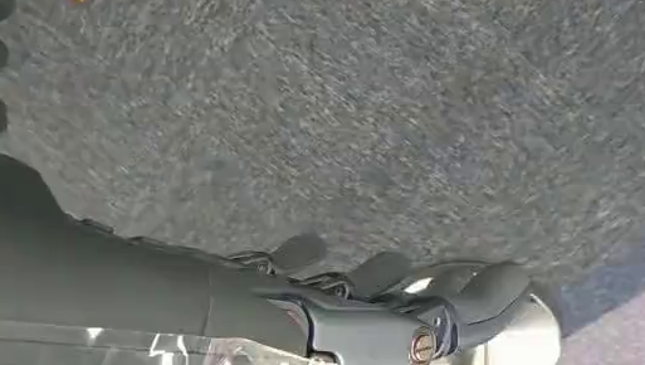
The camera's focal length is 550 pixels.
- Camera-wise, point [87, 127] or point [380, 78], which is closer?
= point [380, 78]
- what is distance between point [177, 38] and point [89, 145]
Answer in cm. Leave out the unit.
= 25.8
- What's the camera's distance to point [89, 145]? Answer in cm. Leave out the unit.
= 92.5
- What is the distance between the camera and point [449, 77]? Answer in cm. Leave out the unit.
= 73.3
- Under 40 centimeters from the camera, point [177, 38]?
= no
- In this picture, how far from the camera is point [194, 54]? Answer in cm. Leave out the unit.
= 80.8
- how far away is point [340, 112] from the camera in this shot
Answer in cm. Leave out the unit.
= 79.7
